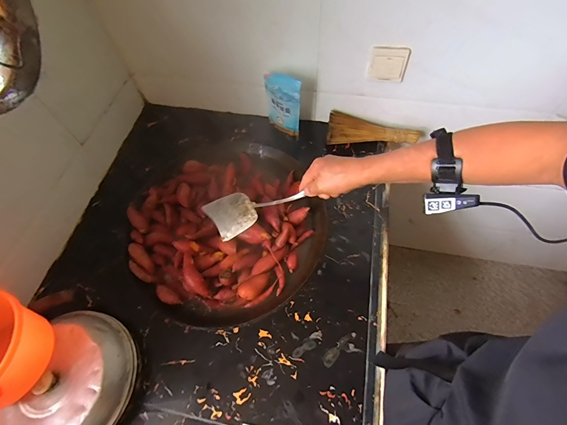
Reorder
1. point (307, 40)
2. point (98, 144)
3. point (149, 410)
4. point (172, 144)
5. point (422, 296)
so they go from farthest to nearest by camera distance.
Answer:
1. point (422, 296)
2. point (172, 144)
3. point (98, 144)
4. point (307, 40)
5. point (149, 410)

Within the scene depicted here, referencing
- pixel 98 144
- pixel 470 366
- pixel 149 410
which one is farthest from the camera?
pixel 98 144

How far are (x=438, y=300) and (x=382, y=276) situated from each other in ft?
2.892

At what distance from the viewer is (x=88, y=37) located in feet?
2.615

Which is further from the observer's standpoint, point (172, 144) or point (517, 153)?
point (172, 144)

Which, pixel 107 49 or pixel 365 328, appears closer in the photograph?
pixel 365 328

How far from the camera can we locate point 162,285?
70.7cm

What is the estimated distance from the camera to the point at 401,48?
0.678 m

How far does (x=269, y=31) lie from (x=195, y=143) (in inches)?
14.83

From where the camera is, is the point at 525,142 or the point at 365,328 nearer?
the point at 525,142

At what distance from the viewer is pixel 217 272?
0.701 meters

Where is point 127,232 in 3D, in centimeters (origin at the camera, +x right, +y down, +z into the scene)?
(-39.3, 5.1, 75.6)

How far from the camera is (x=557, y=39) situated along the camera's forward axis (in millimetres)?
631

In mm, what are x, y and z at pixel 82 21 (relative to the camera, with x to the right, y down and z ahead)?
(-514, -489, 767)

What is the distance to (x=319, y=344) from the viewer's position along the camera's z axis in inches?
24.23

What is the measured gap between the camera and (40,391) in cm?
52.0

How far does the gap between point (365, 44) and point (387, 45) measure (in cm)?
5.0

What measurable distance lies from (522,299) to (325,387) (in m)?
1.269

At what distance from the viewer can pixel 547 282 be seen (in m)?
1.389

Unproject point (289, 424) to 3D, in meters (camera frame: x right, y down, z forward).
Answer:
(0.011, 0.388, 0.549)

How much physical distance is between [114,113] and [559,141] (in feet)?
3.168

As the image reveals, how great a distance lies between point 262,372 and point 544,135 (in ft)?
1.918

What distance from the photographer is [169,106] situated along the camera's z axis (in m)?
0.974
